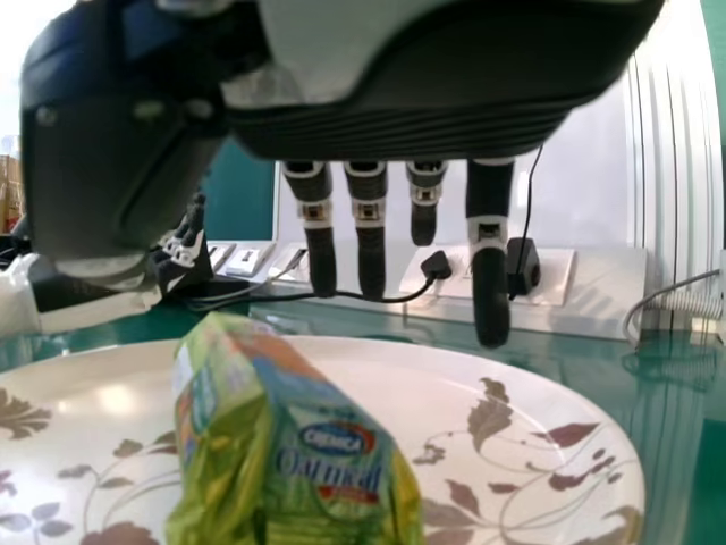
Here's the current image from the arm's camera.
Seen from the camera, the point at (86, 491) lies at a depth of 0.11 metres.
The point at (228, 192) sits 1.03 metres from the camera.
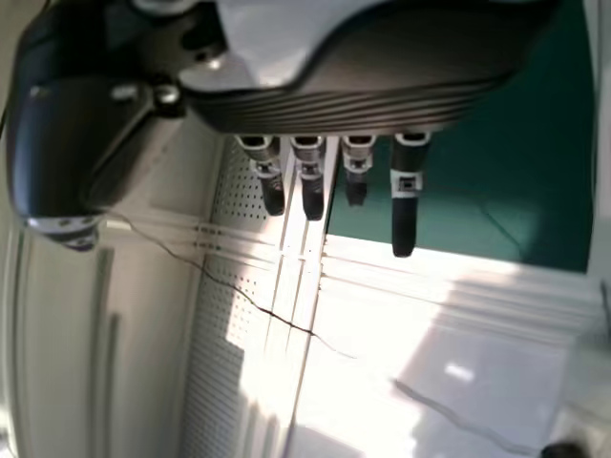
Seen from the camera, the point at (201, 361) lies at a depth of 0.85 metres.
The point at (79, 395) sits 0.63 metres from the camera.
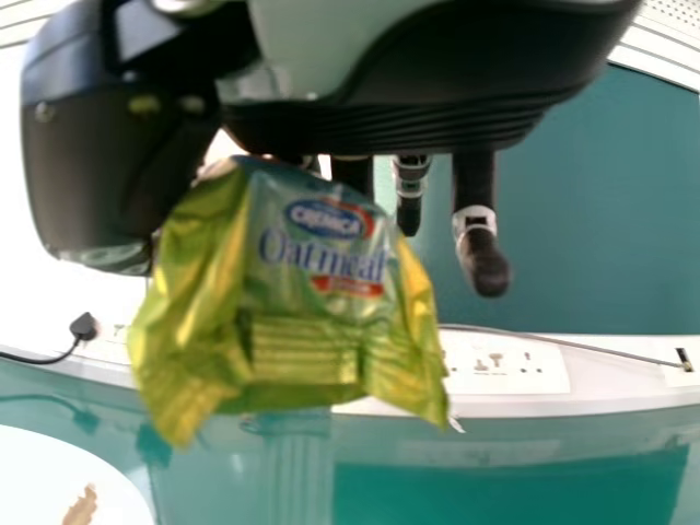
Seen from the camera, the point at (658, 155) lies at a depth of 0.60 metres.
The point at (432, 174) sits 0.60 metres from the camera.
